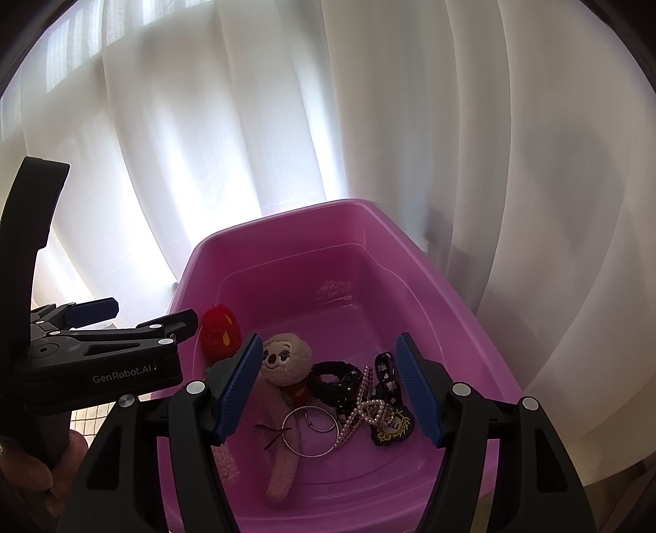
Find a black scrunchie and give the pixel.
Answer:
(336, 381)

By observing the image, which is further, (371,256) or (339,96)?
(371,256)

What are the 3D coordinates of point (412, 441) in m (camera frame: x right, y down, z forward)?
(0.104, 0.207, 0.257)

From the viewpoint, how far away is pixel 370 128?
10.51 inches

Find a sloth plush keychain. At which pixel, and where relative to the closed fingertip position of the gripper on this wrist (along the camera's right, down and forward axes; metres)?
(285,361), offset (-0.052, 0.060, 0.147)

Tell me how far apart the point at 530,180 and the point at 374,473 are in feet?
1.115

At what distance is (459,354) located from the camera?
6.83 inches

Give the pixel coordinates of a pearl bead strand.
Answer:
(361,406)

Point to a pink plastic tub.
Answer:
(287, 217)

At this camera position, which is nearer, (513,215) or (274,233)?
(513,215)

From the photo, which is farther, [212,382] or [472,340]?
[472,340]

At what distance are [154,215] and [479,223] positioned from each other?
0.406m

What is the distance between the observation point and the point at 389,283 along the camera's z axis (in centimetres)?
30.1

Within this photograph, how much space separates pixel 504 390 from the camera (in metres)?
0.121

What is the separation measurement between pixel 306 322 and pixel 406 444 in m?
0.258

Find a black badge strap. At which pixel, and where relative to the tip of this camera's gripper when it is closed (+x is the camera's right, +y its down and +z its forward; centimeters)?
(390, 422), offset (7.1, 13.8, 13.1)

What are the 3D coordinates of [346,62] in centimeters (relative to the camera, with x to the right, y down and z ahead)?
(2.0, -25.7, 21.6)

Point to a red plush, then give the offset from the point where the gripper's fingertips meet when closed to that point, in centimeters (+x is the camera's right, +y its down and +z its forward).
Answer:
[219, 330], offset (-12.5, 2.3, 13.0)

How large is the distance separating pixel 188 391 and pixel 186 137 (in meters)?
0.359

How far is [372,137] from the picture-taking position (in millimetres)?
275

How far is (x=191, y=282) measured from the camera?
0.267 metres

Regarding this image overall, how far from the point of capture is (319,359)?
1.223 feet

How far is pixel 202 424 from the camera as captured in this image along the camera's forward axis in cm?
5.9
